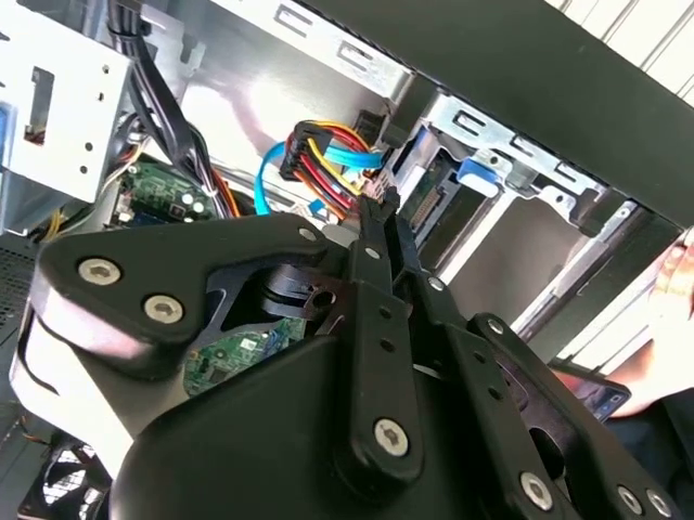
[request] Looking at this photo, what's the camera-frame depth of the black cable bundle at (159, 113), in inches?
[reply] 7.5
